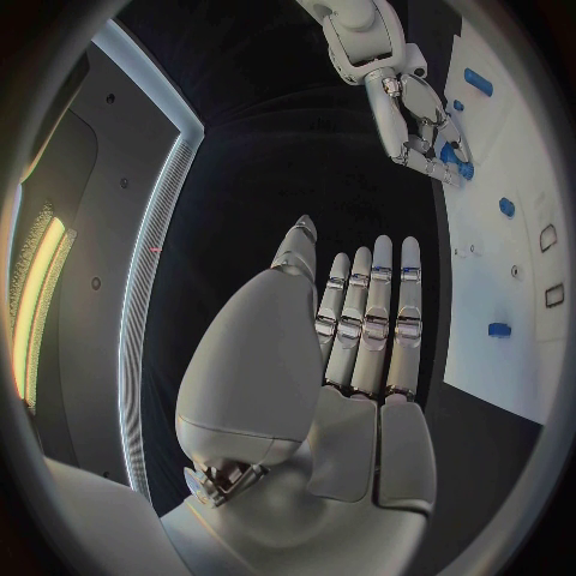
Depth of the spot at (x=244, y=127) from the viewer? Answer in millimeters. 1028 millimeters
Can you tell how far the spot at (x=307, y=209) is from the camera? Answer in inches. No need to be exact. 27 inches
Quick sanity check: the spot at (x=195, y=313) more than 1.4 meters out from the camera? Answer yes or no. no
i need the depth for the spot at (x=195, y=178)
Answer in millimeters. 1069 millimeters
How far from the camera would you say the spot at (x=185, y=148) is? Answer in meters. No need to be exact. 1.10 meters
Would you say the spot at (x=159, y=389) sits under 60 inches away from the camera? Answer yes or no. yes
